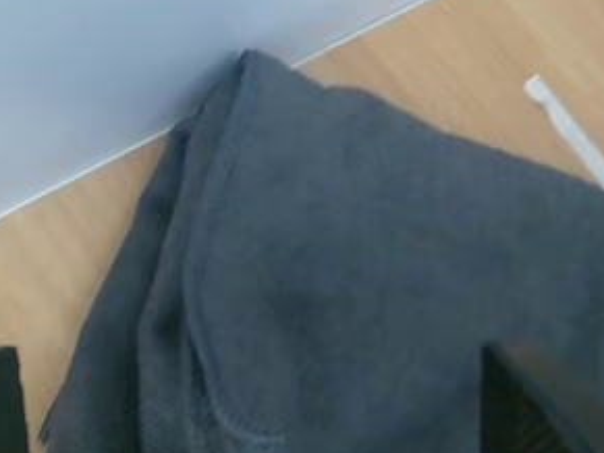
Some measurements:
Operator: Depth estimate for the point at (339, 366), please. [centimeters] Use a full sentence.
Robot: Seen from the camera, the point at (339, 366) lies at a depth of 28.5 cm.
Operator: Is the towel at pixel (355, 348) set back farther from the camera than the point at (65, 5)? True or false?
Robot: true
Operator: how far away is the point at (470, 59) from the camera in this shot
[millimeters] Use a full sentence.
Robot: Relative to the camera, the point at (470, 59) sits at a depth of 364 mm.
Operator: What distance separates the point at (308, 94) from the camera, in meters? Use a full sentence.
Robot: The distance between the lens and the point at (308, 94) is 0.304 m.
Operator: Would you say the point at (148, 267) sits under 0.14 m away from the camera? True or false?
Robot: false
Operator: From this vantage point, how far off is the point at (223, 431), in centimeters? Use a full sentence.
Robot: From the viewpoint of this photo, the point at (223, 431) is 25.6 cm away.
